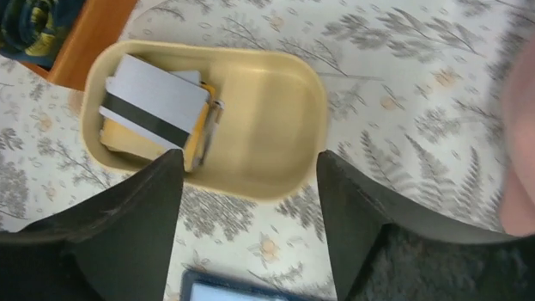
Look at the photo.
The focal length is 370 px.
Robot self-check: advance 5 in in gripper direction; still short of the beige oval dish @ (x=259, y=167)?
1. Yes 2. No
2
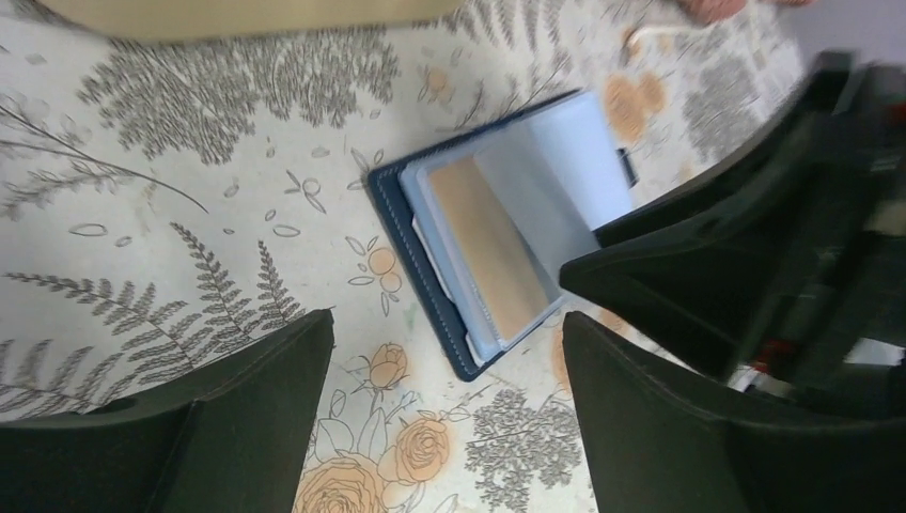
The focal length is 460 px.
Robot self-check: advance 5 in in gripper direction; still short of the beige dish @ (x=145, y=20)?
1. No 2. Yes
1
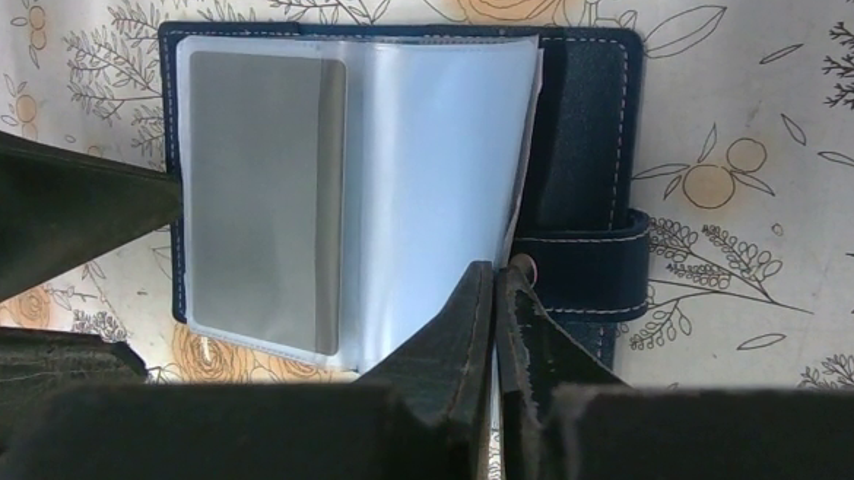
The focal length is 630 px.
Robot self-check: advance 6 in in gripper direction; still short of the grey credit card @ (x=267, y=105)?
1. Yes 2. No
2
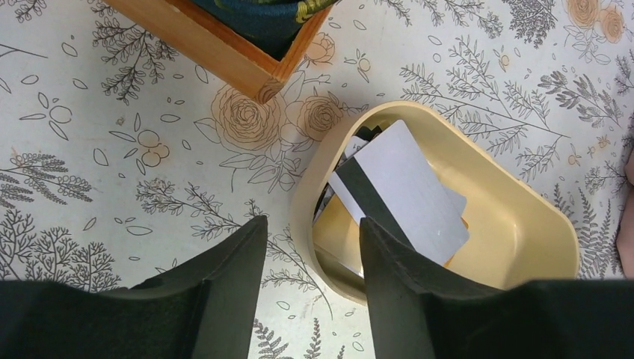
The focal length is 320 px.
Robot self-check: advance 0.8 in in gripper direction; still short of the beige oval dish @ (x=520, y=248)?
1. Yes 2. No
1
